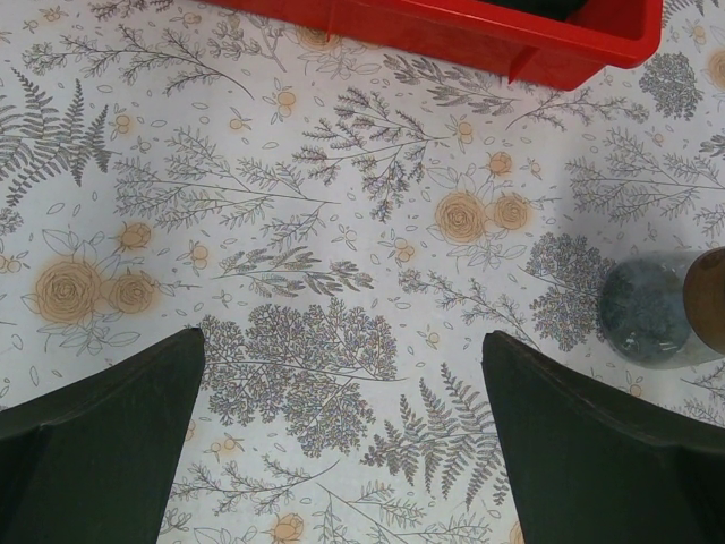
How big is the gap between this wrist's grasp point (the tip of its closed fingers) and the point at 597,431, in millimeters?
81

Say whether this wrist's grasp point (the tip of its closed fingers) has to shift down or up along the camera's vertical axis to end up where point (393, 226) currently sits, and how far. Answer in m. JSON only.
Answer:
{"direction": "up", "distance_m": 0.054}

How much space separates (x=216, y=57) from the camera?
358 mm

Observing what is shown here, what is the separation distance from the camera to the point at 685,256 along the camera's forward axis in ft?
1.155

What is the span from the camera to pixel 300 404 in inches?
12.94

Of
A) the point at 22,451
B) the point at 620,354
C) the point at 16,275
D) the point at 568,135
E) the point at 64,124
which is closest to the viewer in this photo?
the point at 22,451

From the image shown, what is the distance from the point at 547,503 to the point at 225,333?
0.261 m

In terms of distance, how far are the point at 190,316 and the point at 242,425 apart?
0.081m

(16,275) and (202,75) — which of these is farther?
(202,75)

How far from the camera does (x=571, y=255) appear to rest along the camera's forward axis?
37.9 centimetres

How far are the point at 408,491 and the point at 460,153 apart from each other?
24.9 centimetres

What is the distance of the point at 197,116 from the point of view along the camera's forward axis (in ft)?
1.144

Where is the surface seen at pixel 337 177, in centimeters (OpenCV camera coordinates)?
(-1.9, -6.9, 35.8)

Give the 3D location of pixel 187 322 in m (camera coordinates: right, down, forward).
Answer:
(-0.118, 0.034, 0.325)

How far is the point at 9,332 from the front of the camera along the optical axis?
1.004 ft

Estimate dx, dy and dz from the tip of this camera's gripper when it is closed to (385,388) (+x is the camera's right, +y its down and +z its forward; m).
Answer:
(0.022, 0.061, 0.191)

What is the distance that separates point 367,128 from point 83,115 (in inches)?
7.96

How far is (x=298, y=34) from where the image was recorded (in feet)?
1.219

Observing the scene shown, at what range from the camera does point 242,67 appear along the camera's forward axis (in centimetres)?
36.0

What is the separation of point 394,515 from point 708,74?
45.0 cm

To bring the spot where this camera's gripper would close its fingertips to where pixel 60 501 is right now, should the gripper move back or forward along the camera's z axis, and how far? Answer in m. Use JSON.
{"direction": "back", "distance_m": 0.074}

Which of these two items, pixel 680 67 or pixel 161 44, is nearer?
pixel 161 44

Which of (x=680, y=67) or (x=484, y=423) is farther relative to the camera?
(x=680, y=67)

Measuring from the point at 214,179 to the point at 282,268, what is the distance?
3.13 inches

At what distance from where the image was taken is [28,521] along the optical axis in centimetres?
6.7

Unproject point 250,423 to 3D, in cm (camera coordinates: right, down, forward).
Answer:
(-7.5, 10.1, 32.2)

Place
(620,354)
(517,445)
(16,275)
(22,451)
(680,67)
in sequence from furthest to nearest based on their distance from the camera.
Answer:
1. (680,67)
2. (620,354)
3. (16,275)
4. (517,445)
5. (22,451)
